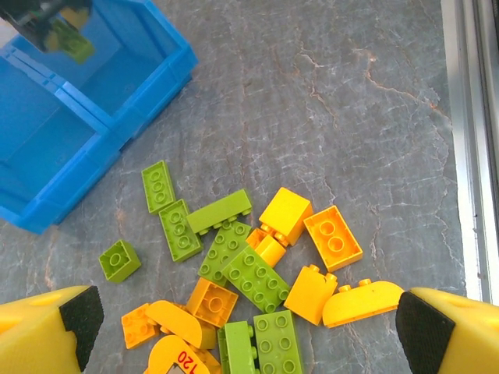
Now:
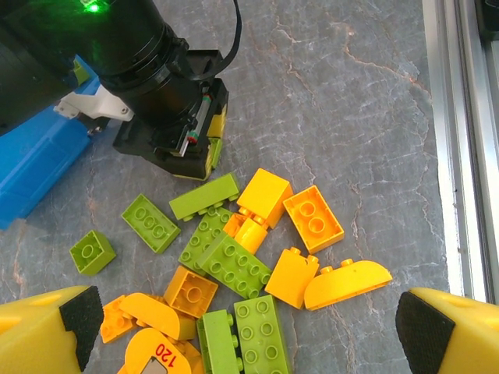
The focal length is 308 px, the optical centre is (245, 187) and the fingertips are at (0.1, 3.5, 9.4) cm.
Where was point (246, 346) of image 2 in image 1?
[265, 359]
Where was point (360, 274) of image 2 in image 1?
[378, 294]
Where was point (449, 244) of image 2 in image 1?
[468, 269]
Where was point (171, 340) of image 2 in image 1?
[193, 348]
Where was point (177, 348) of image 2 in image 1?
[198, 356]
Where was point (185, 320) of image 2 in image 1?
[207, 330]
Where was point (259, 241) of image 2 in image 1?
[278, 257]
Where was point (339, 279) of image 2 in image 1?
[357, 298]
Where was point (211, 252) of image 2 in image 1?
[230, 262]
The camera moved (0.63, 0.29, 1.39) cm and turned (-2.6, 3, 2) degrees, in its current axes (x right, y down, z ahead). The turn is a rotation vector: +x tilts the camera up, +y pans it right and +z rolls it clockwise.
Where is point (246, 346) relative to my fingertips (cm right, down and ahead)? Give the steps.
Match in image 1: (265, 359)
Lens distortion: small
Corrected for the turn = (265, 359) rotated by (2.6, -3, -2) degrees = (254, 340)
Disparity in x = 254 − 246 = 8 px, too small to triangulate
Estimated depth ≈ 22.9 cm
Right of the camera = (x − centre x) × depth / focal length = (246 − 245) × 22.9 / 308 = 0.1 cm
Down from the camera = (y − centre y) × depth / focal length = (346 − 187) × 22.9 / 308 = 11.8 cm
From the fingertips = (right, down, depth) − fingertips = (0.1, 11.8, 22.9) − (0.1, 3.5, 9.4) = (0.0, 8.3, 13.5) cm
Between the fingers? no
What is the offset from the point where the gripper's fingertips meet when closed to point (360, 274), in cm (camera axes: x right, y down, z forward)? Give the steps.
Match in image 1: (378, 294)
Lens distortion: small
Corrected for the turn = (378, 294) rotated by (2.6, -3, -2) degrees = (361, 272)
Disparity in y = 272 − 274 = -2 px, too small to triangulate
Estimated depth ≈ 21.6 cm
Right of the camera = (x − centre x) × depth / focal length = (360 − 245) × 21.6 / 308 = 8.1 cm
Down from the camera = (y − centre y) × depth / focal length = (274 − 187) × 21.6 / 308 = 6.1 cm
From the fingertips = (right, down, depth) − fingertips = (8.1, 6.1, 21.6) − (0.1, 3.5, 9.4) = (8.0, 2.6, 12.2) cm
Between the fingers? no
